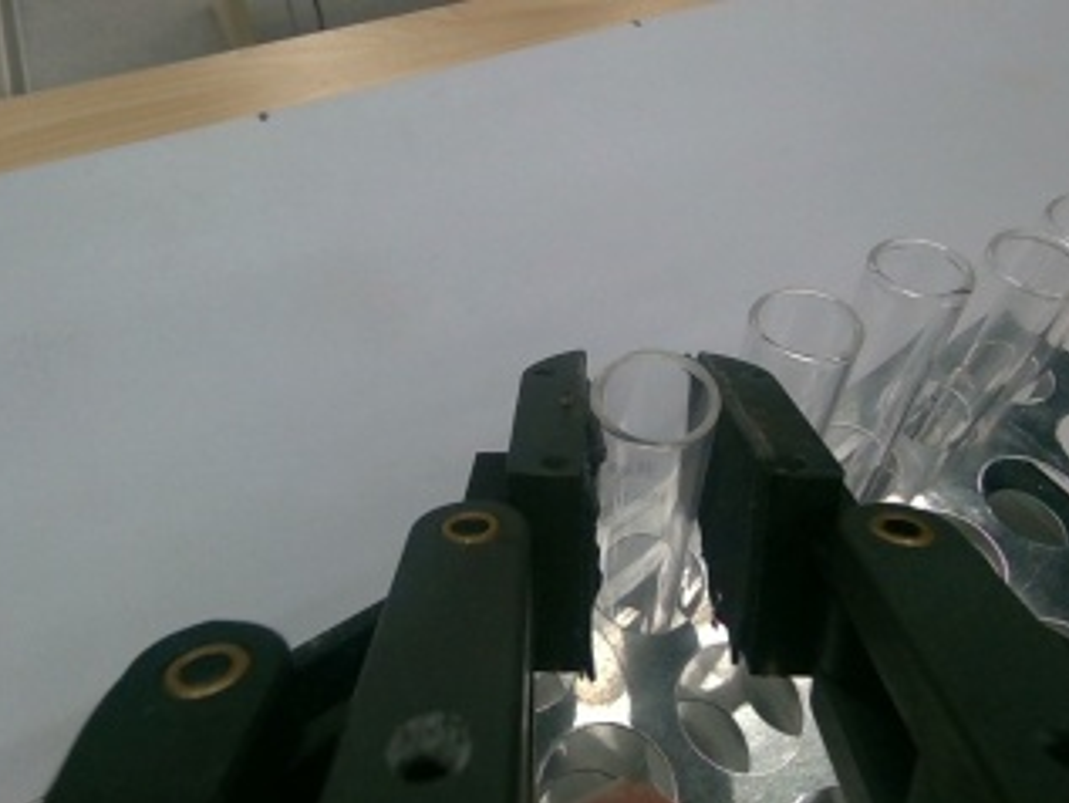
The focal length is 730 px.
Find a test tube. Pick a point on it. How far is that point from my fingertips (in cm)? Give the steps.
Where the fingertips would meet: at (632, 446), depth: about 11.2 cm
Test tube: at (652, 393), depth: about 9.1 cm
Forward = object depth - fingertip depth = 9.1 - 11.2 = -2.1 cm
Right of the fingertips: about 0.0 cm
Down from the fingertips: about -0.8 cm
Distance = sqrt(forward^2 + right^2 + down^2) = sqrt((-2.1)^2 + 0.0^2 + (-0.8)^2) = 2.2 cm
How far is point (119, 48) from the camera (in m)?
1.672
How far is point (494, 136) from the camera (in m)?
0.320
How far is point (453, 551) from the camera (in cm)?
7.0
